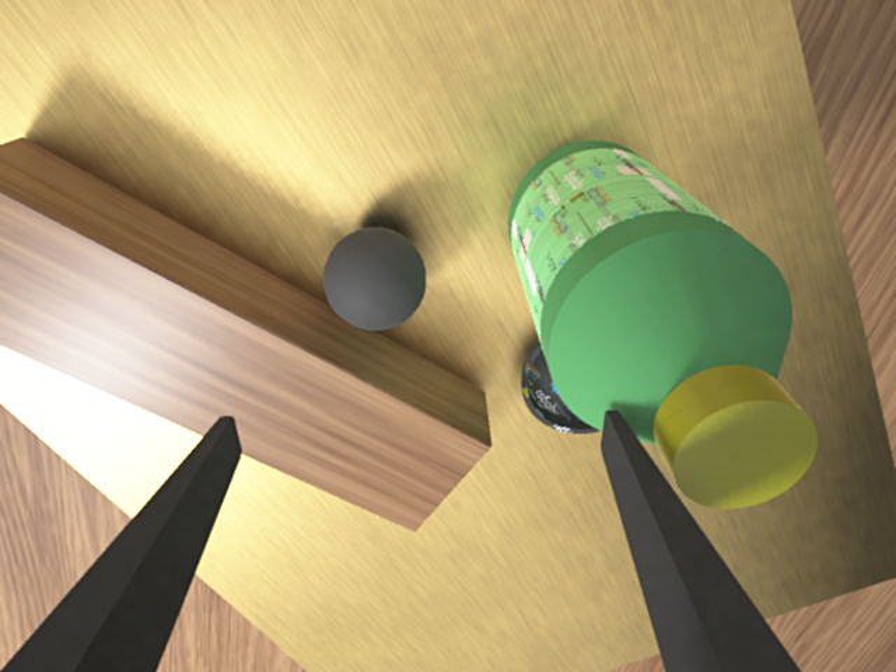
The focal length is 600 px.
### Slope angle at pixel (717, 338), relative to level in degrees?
approximately 56 deg

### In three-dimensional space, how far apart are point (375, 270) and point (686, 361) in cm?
approximately 13cm

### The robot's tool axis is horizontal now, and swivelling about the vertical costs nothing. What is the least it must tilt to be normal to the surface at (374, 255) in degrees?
approximately 39 deg

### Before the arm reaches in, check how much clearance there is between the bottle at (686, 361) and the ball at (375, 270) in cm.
approximately 4cm

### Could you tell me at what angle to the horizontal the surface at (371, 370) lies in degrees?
approximately 90 deg

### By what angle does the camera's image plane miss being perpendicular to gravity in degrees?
approximately 30 deg

